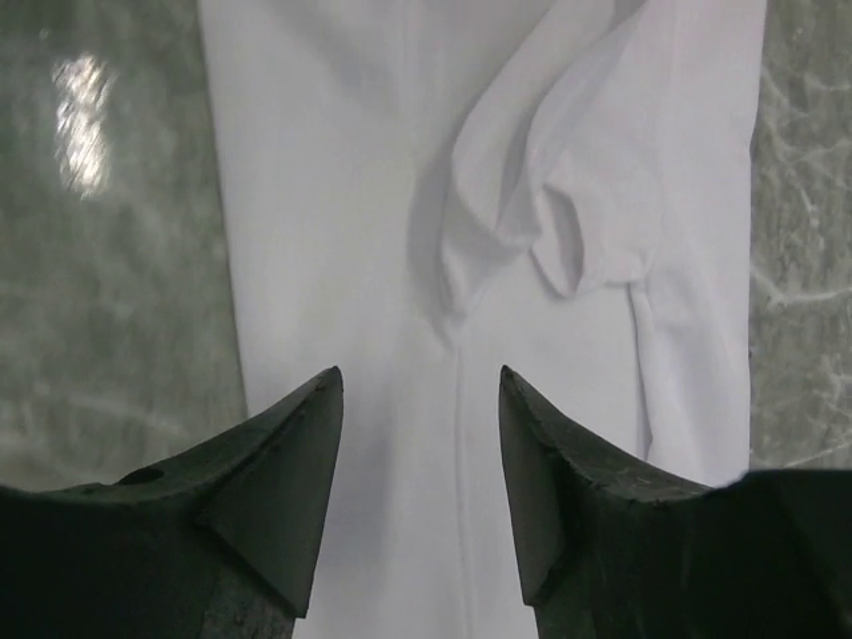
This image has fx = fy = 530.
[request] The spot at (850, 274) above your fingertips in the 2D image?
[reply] yes
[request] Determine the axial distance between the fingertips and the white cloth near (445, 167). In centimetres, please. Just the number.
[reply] 11.1
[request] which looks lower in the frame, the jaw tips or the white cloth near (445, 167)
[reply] the jaw tips
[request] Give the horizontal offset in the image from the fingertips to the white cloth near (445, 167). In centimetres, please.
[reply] right: 0.8
